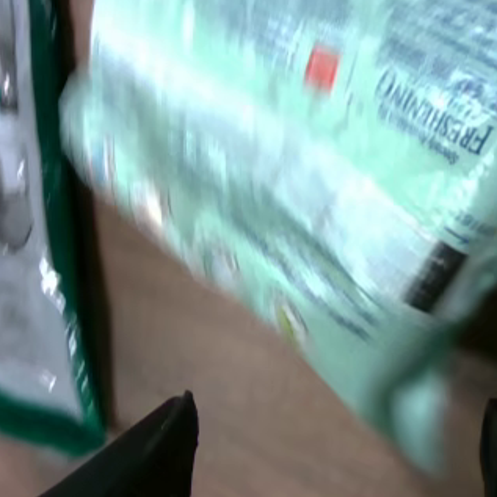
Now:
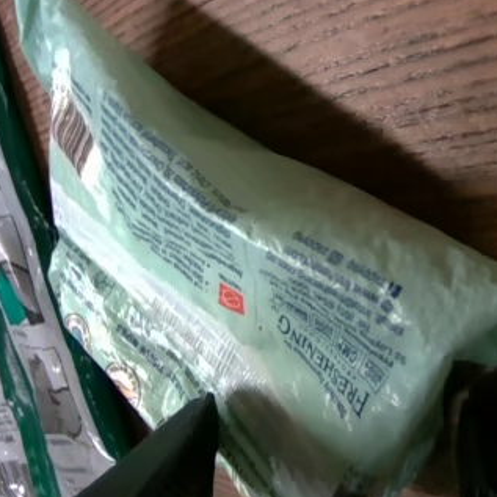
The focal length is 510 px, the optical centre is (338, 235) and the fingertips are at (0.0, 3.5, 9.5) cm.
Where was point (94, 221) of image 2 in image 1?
[152, 22]
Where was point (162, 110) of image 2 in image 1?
out of view
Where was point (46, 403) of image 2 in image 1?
out of view
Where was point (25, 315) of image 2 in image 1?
out of view
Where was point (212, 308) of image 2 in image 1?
[288, 96]
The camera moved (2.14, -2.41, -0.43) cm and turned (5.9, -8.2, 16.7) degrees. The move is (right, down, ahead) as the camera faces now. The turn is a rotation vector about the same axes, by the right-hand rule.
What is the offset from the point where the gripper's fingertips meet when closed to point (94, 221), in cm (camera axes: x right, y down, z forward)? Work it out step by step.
Match in image 1: (152, 22)
Lens distortion: small
With the camera's turn undone = (152, 22) rotated by (-5.9, 8.2, -16.7) degrees = (193, 136)
Disparity in x = 193 − 94 = 99 px
Pixels from centre = 193 − 338 = -145 px
Depth = (focal length × move right − pixels from centre × move ahead) / disparity = (510 × 2.14 − (-145) × (-0.43)) / 99 = (1091.4 − 62.35) / 99 = 1029.05 / 99 = 10.4 cm
Right of the camera = (x − centre x) × depth / focal length = (94 − 338) × 10.4 / 510 = -5.0 cm
Down from the camera = (y − centre y) × depth / focal length = (221 − 235) × 10.4 / 510 = -0.3 cm
Offset = (right, down, depth) − fingertips = (-5.0, -0.3, 10.4) − (0.0, 3.5, 9.5) = (-5.0, -3.8, 0.9) cm
Between the fingers? no
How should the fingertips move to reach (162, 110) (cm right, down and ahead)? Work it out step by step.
Match in image 1: out of view, so can't triangulate
Estimated depth ≈ 9.3 cm
Right of the camera = (x − centre x) × depth / focal length = (162 − 338) × 9.3 / 510 = -3.2 cm
Down from the camera = (y − centre y) × depth / focal length = (110 − 235) × 9.3 / 510 = -2.3 cm
Offset = (right, down, depth) − fingertips = (-3.2, -2.3, 9.3) − (0.0, 3.5, 9.5) = (-3.2, -5.8, -0.2) cm
Between the fingers? no
